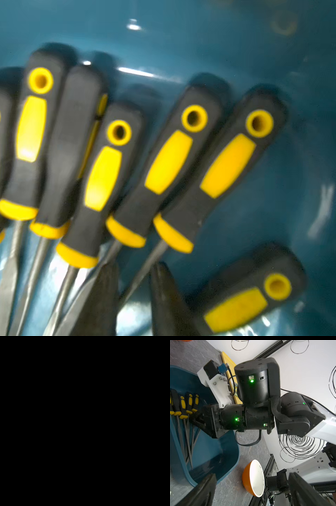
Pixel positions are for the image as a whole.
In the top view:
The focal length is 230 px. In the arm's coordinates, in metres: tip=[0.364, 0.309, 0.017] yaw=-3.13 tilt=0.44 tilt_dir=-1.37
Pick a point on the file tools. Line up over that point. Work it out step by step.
File tools: pixel (103, 181)
Going straight down, the gripper lands at: (135, 274)
Offset right in the picture ≈ -0.011 m
Offset up in the picture ≈ 0.037 m
Picture right, in the arm's axes = (cos(yaw), sin(yaw)) = (cos(-3.13), sin(-3.13)) = (-1.000, -0.012)
Picture up, in the arm's axes = (-sin(yaw), cos(yaw)) = (0.012, -1.000)
Move = offset right × picture right + offset up × picture up = -0.011 × (-1.000, -0.012) + 0.037 × (0.012, -1.000) = (0.011, -0.037) m
New position = tip + move = (0.364, 0.309) + (0.011, -0.037) = (0.375, 0.272) m
Distance to move = √(0.011² + (-0.037)²) = 0.039 m
Lined up to begin with (within 0.02 m)? 0.039 ≥ 0.02, so no
